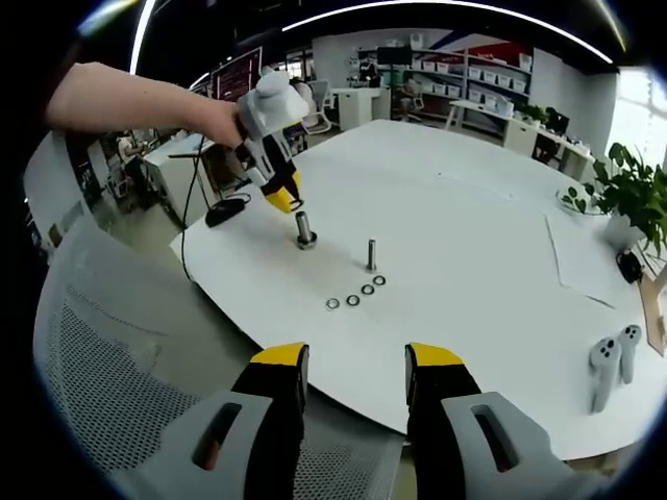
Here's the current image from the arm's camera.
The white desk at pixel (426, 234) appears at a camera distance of 15.3 inches.
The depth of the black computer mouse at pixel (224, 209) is 18.4 inches.
